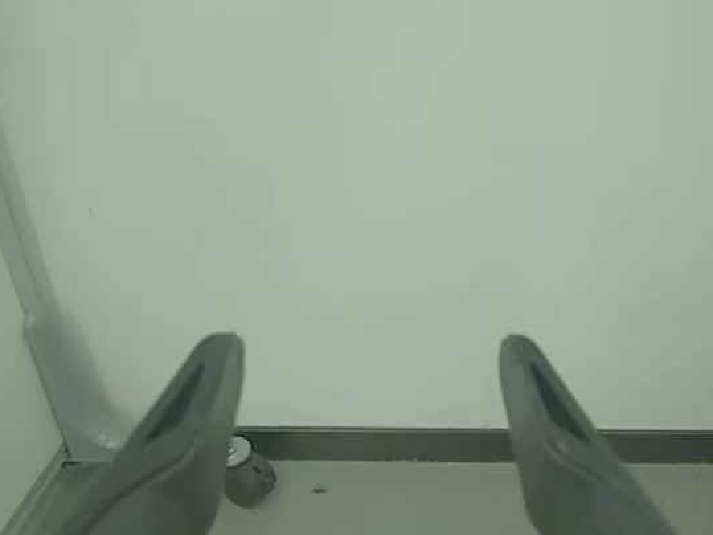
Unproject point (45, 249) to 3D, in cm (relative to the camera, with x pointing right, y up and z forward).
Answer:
(-32.1, 1.8, 66.7)

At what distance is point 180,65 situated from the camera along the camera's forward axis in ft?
1.886

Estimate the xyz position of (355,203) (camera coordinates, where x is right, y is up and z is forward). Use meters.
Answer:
(0.000, 0.060, 0.623)

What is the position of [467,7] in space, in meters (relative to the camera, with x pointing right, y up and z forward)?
(0.091, 0.210, 0.537)

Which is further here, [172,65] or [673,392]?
[673,392]

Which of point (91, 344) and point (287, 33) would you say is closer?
point (287, 33)

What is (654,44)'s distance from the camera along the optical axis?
538 mm

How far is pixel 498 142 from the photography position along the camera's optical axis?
23.05 inches

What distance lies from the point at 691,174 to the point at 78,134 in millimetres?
564

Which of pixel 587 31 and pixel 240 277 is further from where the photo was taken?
pixel 240 277

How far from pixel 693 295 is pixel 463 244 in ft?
0.795

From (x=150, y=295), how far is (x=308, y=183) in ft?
0.717

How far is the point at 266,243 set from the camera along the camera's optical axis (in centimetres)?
64.8

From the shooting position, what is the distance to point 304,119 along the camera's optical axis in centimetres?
59.0

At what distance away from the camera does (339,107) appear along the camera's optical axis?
1.909ft

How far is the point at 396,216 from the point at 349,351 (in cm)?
16.7

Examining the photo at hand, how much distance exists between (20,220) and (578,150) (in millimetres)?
540

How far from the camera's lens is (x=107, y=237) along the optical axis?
65.6 centimetres

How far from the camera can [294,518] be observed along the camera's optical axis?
2.277ft

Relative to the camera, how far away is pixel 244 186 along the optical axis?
2.040ft

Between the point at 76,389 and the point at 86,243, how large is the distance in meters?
0.166
